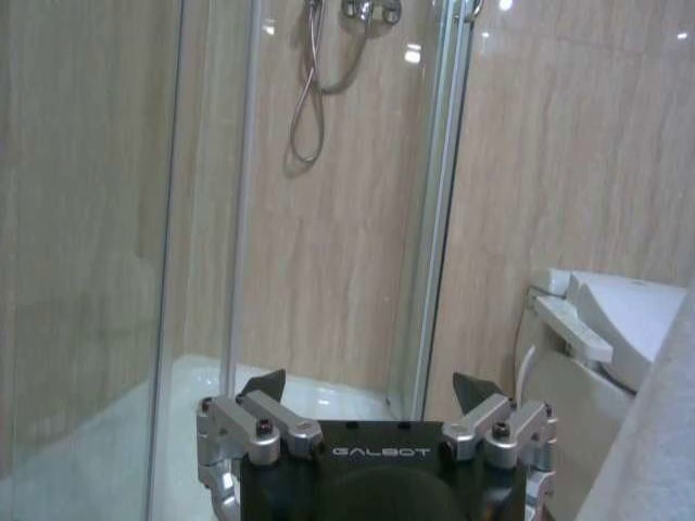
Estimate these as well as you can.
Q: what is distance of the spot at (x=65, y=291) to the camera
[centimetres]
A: 50.1 cm
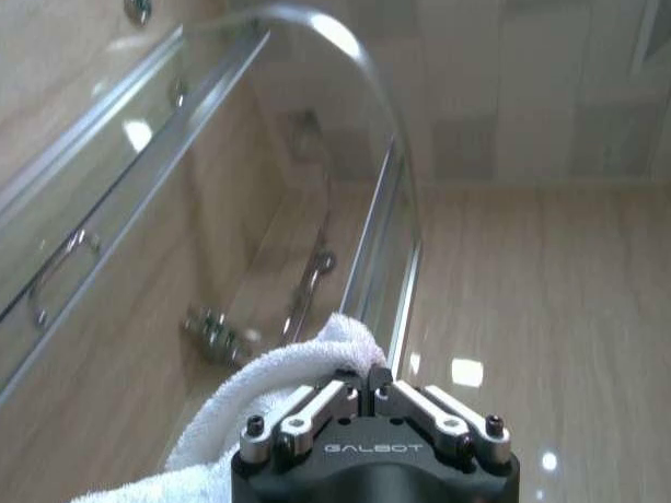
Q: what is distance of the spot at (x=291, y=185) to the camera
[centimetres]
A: 212.1 cm
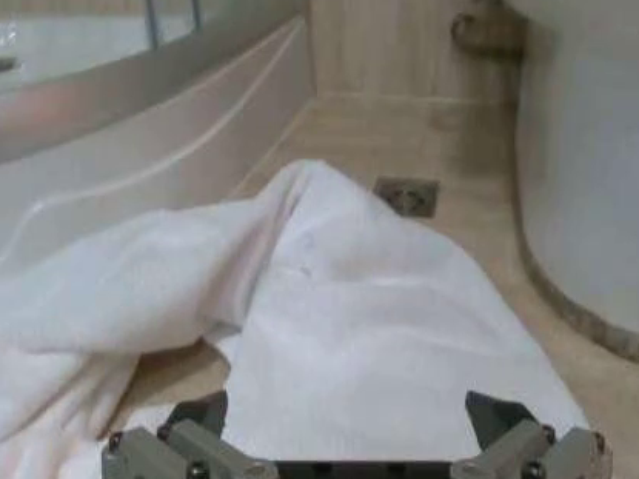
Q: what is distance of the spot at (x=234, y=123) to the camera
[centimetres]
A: 81.0 cm
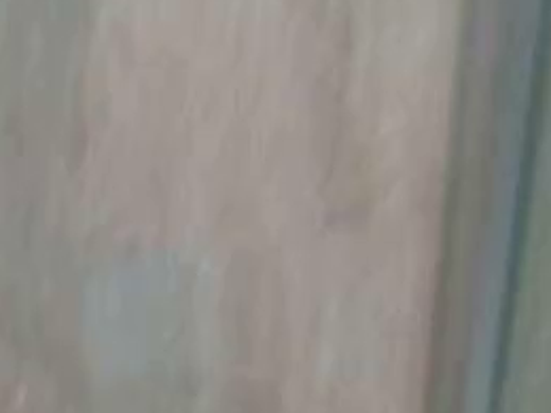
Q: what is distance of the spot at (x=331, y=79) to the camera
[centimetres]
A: 46.7 cm
